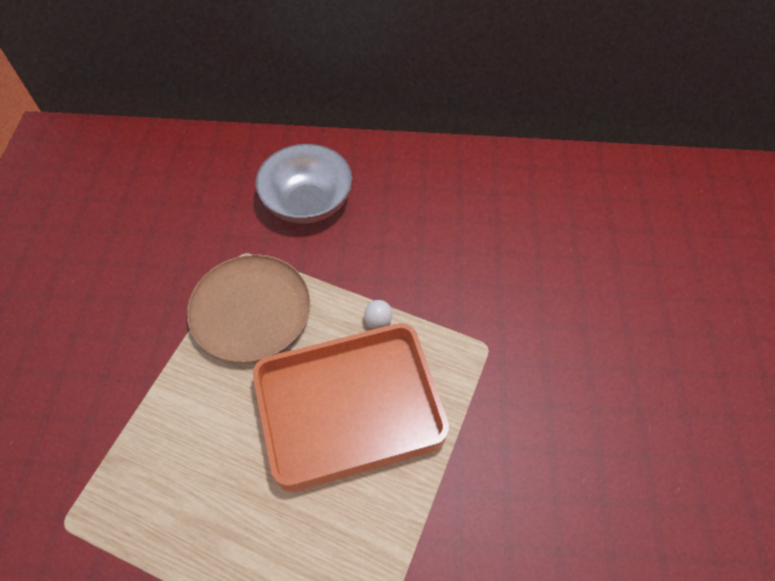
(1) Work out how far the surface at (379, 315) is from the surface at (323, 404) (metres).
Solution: about 0.130 m
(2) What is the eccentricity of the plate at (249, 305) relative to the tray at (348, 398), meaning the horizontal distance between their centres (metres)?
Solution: about 0.186 m
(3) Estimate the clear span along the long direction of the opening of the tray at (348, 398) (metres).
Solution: about 0.192 m
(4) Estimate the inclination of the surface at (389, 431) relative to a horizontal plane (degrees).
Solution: about 0 deg
